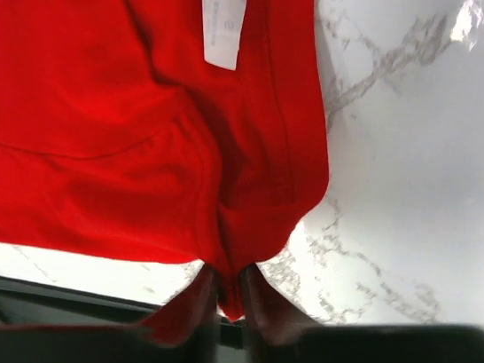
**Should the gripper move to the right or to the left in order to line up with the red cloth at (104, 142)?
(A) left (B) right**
A

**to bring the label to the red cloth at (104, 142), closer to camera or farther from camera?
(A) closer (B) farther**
B

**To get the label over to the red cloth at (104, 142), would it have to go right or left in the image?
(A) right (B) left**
B

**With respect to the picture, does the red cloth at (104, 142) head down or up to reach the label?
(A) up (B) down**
A

